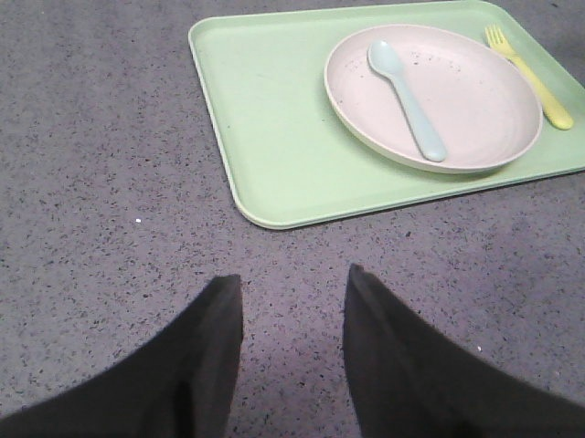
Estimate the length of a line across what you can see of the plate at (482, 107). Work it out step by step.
Actual span: about 19.4 cm
Edges: (327, 64), (538, 134)
Span in pixels = sqrt((538 - 327)^2 + (134 - 64)^2) = 222 px
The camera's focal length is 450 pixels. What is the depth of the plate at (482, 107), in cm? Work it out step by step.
Depth = focal length * actual span / span in pixels = 450 * 19.4 / 222 = 39.3 cm
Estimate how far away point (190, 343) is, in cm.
8.1
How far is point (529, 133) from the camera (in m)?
0.392
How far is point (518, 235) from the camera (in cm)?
35.3
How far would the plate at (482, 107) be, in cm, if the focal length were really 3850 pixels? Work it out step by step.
Depth = focal length * actual span / span in pixels = 3850 * 19.4 / 222 = 336.4 cm
